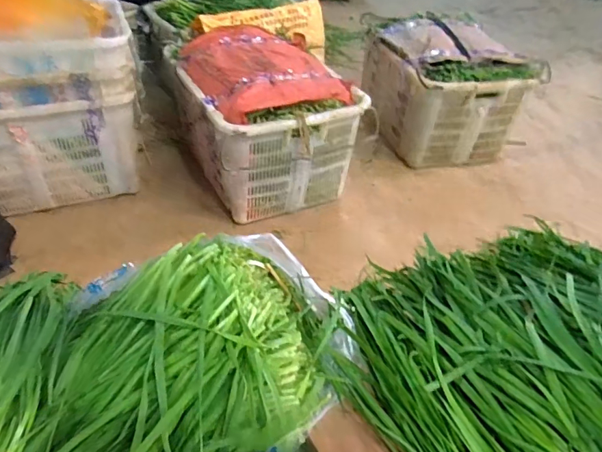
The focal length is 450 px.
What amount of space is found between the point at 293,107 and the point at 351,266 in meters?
0.442

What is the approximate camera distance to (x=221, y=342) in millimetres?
471

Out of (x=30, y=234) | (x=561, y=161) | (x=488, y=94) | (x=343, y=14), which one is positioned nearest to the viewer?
(x=30, y=234)

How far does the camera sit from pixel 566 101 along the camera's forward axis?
6.473 feet

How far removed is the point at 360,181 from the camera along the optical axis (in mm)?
1471

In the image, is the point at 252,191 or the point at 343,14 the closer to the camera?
the point at 252,191

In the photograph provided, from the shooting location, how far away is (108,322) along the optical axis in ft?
1.801

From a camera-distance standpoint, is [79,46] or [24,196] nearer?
[79,46]

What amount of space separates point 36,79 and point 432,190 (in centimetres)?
118.3

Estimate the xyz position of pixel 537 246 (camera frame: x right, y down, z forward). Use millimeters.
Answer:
(370, 32, 725)

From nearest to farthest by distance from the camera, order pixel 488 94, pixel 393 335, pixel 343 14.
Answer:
pixel 393 335
pixel 488 94
pixel 343 14

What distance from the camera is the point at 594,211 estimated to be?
1522mm

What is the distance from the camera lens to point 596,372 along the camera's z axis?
0.492 m

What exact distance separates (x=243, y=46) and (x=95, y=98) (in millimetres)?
457

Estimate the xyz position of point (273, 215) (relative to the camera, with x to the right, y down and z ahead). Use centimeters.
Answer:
(-8.5, -3.2, 135.7)

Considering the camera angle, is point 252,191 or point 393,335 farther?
point 252,191

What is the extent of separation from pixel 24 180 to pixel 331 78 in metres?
0.912

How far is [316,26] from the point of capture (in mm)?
1753

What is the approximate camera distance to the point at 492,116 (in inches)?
58.77

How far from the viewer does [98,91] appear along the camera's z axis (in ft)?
3.798

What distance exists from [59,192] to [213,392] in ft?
3.536

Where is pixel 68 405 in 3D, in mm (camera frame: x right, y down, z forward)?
(-261, 201, 493)

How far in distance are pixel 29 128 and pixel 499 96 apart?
1.370 meters
